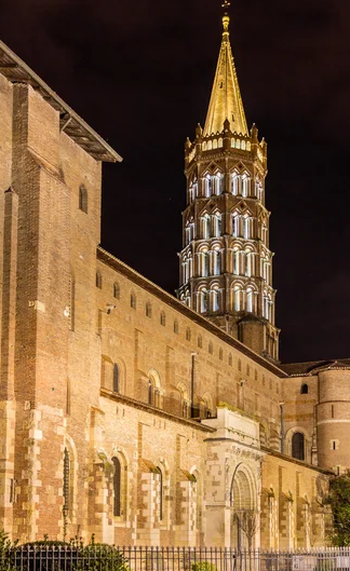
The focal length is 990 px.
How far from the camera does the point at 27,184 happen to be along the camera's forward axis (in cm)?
2962

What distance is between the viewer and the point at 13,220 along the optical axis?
29325 millimetres

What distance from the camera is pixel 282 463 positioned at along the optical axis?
2295 inches

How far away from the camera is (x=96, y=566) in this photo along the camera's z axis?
19455 millimetres

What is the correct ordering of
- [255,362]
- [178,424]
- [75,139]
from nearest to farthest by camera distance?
[75,139] < [178,424] < [255,362]

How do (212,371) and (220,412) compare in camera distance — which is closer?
(220,412)

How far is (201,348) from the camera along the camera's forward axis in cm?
5442

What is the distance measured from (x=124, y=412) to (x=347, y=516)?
1223 inches

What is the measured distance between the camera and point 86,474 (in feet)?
106

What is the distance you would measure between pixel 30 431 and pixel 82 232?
28.1 ft

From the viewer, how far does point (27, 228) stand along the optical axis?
96.5 feet

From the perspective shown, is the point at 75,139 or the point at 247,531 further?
the point at 247,531

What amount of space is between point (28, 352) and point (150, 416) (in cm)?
1194

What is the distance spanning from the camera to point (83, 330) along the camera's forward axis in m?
33.0

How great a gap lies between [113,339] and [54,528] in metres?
14.7

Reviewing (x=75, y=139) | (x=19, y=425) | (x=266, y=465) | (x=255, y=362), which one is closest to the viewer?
(x=19, y=425)

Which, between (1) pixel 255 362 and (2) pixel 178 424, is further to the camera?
(1) pixel 255 362

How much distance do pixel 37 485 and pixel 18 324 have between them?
4.61 meters

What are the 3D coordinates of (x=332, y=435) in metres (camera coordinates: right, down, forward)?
(11.20, 10.70, 70.64)

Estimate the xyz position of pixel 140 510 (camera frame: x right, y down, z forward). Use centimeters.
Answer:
(-128, 849, 3755)

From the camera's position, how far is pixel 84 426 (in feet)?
107

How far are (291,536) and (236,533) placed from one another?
434 inches

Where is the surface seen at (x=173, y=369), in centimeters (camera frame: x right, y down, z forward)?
(-8, 418, 4923)
